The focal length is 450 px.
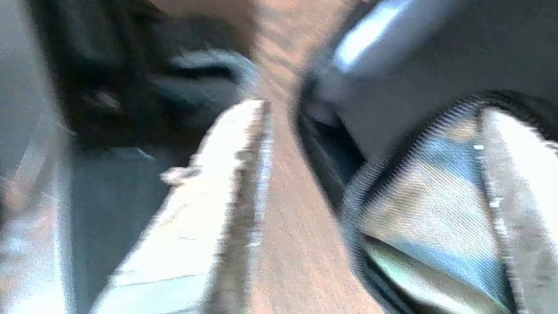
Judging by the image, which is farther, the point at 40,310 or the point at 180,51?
the point at 180,51

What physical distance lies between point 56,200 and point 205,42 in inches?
7.83

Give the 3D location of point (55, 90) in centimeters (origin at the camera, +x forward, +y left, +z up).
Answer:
(28.3, 13.0, 3.9)

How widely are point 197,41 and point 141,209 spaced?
17.4 cm

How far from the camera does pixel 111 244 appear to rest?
0.305 meters

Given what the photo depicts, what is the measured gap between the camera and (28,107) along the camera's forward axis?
0.300 metres

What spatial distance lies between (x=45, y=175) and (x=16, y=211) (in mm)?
54

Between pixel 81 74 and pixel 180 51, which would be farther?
pixel 180 51

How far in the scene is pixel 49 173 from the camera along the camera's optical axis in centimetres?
28.8

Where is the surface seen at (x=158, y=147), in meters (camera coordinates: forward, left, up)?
(0.318, 0.079, 0.006)

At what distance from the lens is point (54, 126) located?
11.01 inches

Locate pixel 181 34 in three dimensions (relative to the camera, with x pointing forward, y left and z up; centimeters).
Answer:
(42.0, 8.6, 11.1)

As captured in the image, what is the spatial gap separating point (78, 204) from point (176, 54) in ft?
0.567

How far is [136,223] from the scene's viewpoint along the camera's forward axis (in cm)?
31.6

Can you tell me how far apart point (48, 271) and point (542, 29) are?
37.4 cm

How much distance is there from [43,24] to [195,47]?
0.455ft

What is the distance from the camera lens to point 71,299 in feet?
0.958

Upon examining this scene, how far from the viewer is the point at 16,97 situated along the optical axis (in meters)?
0.310

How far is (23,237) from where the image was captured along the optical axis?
321mm

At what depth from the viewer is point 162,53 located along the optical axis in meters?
0.404
